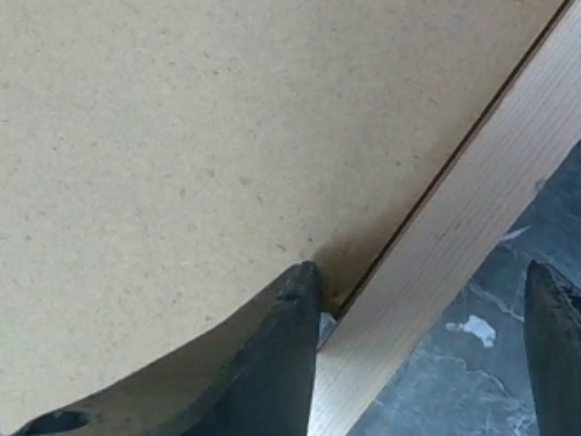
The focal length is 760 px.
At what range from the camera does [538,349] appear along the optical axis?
12.4cm

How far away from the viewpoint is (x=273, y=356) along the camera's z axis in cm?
10.6

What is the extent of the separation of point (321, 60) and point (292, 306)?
4.9 cm

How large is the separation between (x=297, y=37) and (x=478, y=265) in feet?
0.18

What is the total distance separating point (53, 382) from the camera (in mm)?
187

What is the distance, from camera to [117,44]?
6.01 inches

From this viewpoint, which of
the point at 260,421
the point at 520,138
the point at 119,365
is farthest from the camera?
the point at 119,365

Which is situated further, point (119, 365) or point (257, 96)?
point (119, 365)

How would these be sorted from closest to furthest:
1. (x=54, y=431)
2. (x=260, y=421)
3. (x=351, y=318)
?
1. (x=54, y=431)
2. (x=260, y=421)
3. (x=351, y=318)

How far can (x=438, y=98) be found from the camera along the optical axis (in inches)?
5.45

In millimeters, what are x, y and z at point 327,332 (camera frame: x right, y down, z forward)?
(8, 24, 161)

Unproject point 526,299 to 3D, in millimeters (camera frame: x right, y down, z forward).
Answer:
(47, 16, 146)

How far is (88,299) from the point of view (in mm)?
176

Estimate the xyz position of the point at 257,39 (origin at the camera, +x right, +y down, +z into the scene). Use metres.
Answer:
(-0.006, -0.034, 0.144)

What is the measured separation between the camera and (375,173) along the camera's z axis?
147 mm

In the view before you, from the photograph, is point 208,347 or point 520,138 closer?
point 208,347

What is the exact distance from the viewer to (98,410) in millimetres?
83

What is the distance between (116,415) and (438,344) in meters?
0.10

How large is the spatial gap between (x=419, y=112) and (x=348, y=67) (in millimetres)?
16

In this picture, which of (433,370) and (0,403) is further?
(0,403)

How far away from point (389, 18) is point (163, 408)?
3.29 inches

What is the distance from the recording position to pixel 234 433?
87mm

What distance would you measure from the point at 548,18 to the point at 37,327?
12.9cm
